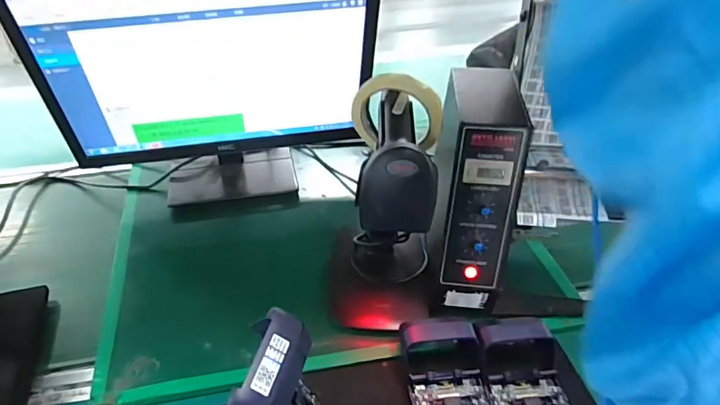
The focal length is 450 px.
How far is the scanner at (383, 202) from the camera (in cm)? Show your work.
Opposite edges: (394, 73), (377, 332)
Physical span ≈ 29.0 cm
Span in pixels = sqrt((394 - 377)^2 + (332 - 73)^2) = 260 px
Distance = focal length * physical span / span in pixels = 450 * 29.0 / 260 = 50.2 cm
